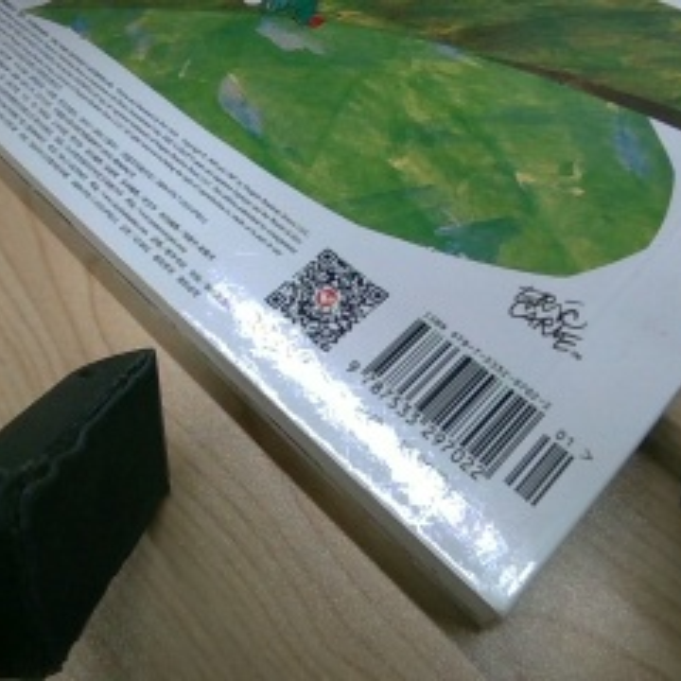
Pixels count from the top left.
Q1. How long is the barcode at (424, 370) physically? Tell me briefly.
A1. 24 mm or so.

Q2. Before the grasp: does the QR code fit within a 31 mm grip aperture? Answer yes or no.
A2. Yes.

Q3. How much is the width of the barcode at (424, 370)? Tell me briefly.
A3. About 12 mm.

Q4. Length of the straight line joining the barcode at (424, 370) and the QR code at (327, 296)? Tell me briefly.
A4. Looks like 20 mm.

